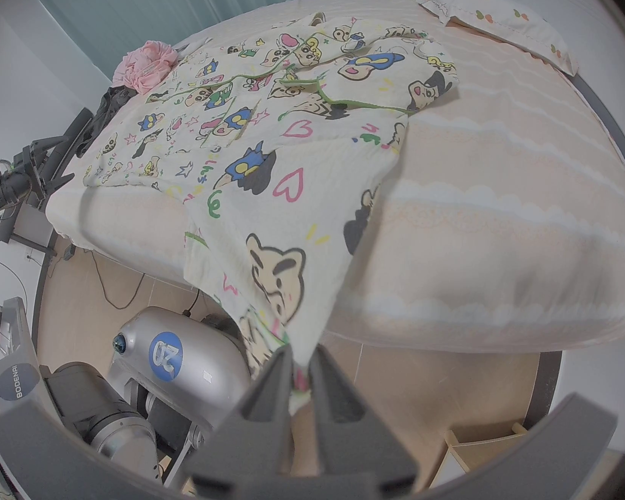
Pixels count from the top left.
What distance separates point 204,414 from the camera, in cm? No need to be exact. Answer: 25 cm
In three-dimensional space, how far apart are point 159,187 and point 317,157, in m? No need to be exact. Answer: 0.17 m
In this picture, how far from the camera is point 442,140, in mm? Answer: 127 mm
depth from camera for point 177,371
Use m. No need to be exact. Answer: 0.28 m
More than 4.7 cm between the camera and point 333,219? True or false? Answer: true
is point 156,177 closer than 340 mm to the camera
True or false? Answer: true
